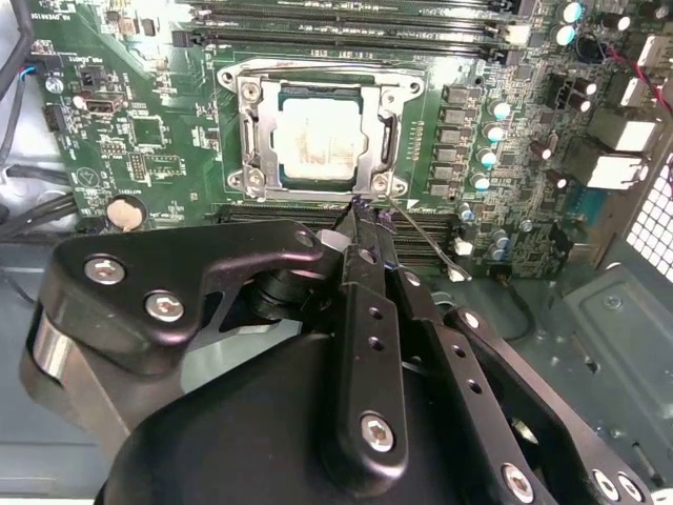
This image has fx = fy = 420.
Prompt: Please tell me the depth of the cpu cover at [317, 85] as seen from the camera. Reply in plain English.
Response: Somewhere near 20.5 centimeters.

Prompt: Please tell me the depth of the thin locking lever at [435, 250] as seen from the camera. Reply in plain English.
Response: Somewhere near 26.1 centimeters.

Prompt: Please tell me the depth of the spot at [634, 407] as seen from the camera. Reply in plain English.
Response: Somewhere near 17.4 centimeters.

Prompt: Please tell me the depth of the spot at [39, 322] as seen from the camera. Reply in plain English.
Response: Somewhere near 7.0 centimeters.

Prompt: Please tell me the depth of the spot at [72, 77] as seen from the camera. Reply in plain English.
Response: Somewhere near 20.6 centimeters.

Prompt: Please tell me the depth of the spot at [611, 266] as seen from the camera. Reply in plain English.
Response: Somewhere near 22.4 centimeters.

